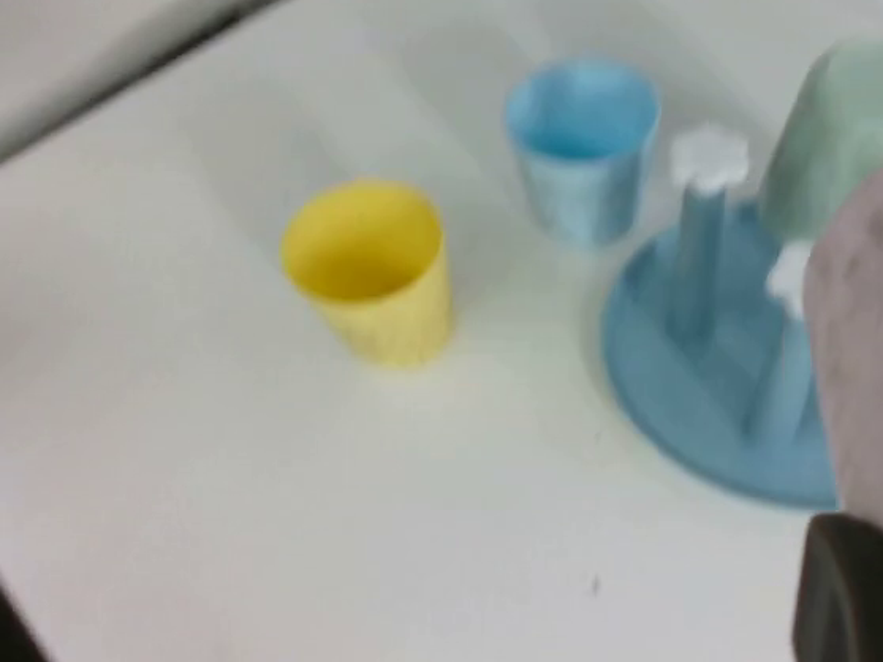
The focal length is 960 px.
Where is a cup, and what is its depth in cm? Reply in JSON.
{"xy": [364, 252], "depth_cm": 50.4}
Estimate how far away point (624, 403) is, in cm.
48.7
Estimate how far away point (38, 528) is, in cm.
48.9
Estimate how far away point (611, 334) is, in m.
0.509
